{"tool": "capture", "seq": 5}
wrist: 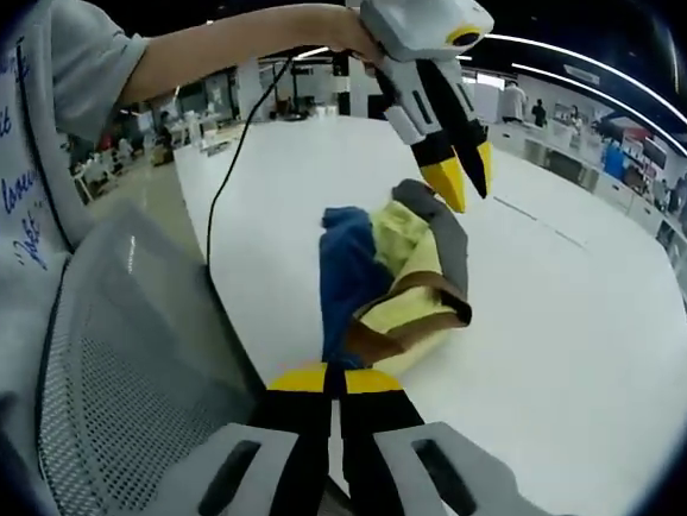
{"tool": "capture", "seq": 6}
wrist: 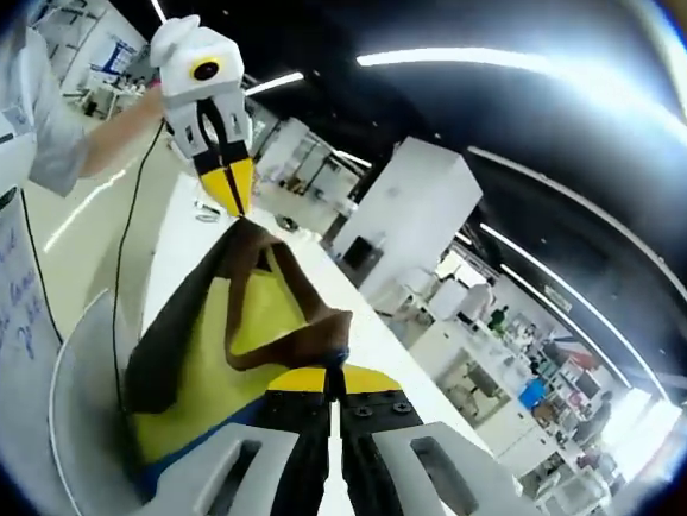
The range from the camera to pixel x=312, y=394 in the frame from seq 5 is 0.082m.
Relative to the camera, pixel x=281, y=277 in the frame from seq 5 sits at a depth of 0.316m.
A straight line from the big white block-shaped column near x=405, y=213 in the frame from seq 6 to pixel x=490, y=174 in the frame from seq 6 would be 1.460m long.
